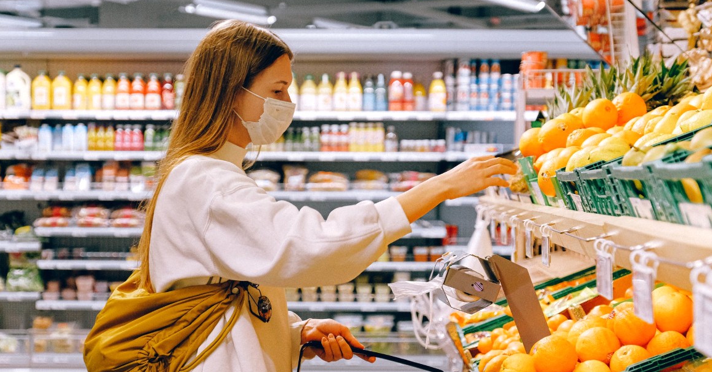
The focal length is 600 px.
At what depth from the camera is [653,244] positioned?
694 millimetres

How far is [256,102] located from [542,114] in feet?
4.51

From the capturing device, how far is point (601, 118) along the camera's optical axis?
155 cm

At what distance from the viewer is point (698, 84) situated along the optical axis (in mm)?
1792

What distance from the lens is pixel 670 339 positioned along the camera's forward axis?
3.72 ft

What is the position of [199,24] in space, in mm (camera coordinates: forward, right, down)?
(5938, -1542, -1587)

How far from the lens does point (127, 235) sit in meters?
4.77

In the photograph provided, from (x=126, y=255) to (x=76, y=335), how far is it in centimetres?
70

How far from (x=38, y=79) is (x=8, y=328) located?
6.74 ft

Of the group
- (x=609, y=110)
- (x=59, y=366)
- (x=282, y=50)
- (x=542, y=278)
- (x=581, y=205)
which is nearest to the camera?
(x=581, y=205)

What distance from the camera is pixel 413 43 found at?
4.50 metres

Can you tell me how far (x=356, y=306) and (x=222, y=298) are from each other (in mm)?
3410

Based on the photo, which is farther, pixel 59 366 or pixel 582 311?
pixel 59 366

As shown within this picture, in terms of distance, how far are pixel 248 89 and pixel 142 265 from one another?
0.44 m

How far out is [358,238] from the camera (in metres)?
1.00

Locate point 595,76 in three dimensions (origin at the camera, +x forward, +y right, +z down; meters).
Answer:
(2.06, 0.82, -0.38)

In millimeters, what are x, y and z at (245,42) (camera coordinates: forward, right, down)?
(1243, -228, -296)

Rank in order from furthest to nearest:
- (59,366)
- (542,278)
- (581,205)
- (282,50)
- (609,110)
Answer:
1. (59,366)
2. (542,278)
3. (609,110)
4. (282,50)
5. (581,205)

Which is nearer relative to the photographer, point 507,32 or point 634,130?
point 634,130

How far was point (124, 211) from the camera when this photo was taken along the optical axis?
461cm

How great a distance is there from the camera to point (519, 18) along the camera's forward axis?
686 cm

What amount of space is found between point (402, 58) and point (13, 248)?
3.26 m

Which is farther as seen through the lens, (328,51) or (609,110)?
(328,51)
